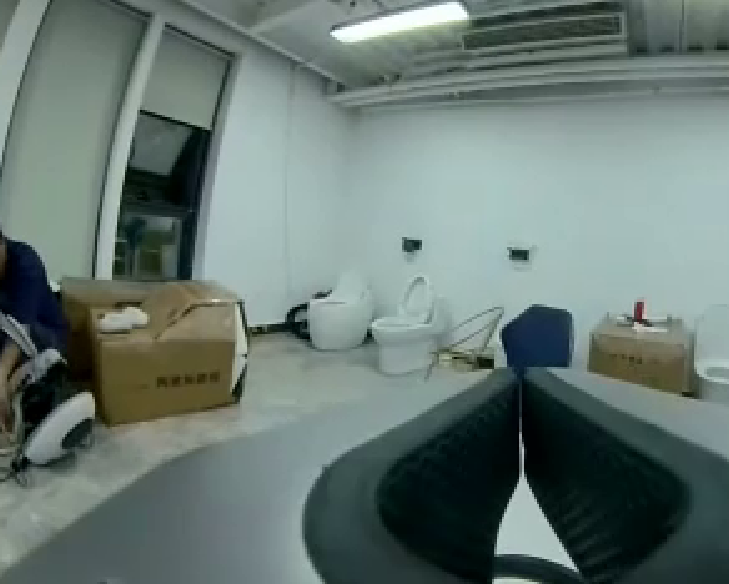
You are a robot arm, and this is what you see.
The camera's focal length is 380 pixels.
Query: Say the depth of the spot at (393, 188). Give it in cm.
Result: 379.9 cm
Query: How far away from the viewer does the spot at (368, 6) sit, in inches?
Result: 93.8 in
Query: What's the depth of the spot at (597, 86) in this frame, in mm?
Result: 2303 mm
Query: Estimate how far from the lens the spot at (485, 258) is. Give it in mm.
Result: 3176 mm
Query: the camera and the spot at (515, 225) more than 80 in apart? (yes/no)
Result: yes
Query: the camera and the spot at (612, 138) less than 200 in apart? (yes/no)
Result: yes
